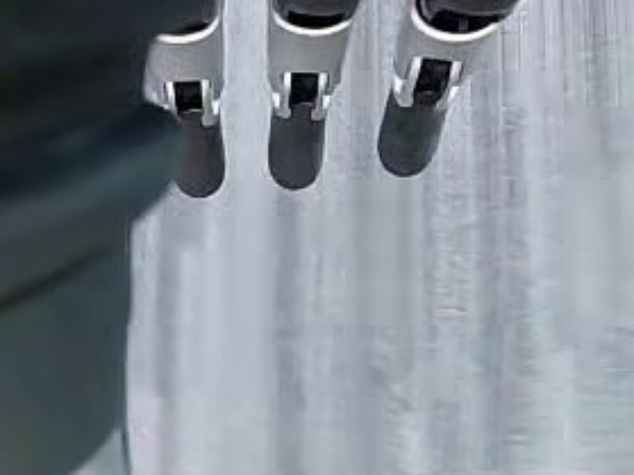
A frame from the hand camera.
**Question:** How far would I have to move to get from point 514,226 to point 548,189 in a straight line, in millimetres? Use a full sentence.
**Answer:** The distance separating point 514,226 and point 548,189 is roughly 40 millimetres.

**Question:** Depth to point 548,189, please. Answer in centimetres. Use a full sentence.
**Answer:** Point 548,189 has a depth from the camera of 58.7 centimetres.

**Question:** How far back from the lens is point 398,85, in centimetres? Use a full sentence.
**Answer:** Point 398,85 sits 15.9 centimetres from the camera.

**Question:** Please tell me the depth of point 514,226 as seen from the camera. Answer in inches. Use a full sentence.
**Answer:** Measured from the camera, point 514,226 is 23.2 inches away.

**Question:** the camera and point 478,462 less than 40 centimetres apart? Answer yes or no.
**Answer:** no

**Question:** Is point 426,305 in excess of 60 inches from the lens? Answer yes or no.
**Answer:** no

